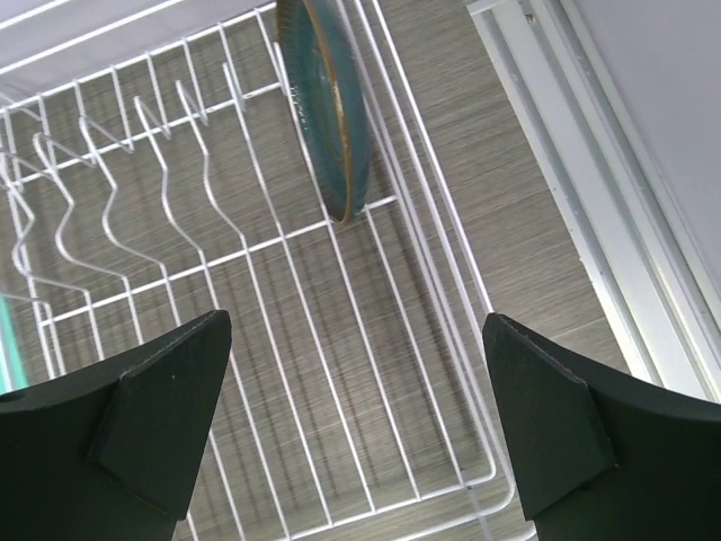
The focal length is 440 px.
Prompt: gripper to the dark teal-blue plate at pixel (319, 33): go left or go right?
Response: Left

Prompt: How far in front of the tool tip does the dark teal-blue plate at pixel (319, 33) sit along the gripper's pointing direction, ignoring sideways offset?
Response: 0.129 m

